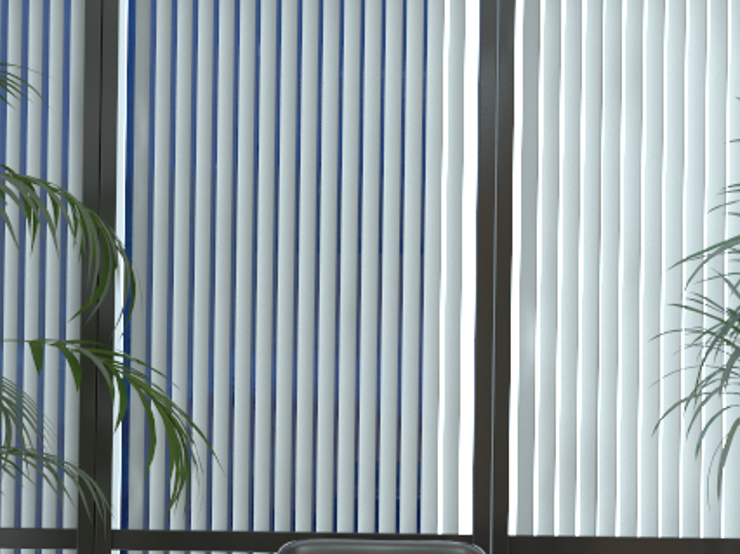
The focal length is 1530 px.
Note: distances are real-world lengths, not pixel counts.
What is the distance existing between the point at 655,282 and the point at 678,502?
859mm

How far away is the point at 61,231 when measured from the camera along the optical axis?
239 inches

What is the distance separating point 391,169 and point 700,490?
5.67 ft

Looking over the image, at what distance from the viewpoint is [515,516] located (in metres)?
5.93

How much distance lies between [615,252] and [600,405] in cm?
60

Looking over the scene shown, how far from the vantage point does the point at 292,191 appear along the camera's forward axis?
6.00 metres

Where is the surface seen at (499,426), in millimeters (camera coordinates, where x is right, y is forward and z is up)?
(494, 5810, -571)

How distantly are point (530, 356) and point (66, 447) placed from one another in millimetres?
1842

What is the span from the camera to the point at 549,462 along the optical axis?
232 inches

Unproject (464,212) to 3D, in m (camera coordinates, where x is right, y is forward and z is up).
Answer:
(0.37, 6.04, 0.25)

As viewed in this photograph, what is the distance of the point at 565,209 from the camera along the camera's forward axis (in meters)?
6.01

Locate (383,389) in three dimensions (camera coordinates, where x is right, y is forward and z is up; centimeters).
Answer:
(5, 596, -44)

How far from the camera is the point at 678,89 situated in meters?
6.02

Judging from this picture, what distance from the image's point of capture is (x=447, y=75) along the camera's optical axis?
6090 millimetres

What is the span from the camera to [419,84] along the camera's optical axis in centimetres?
603

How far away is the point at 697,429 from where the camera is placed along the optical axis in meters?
5.89

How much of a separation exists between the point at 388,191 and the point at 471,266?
44 cm

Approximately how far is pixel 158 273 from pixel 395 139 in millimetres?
1057
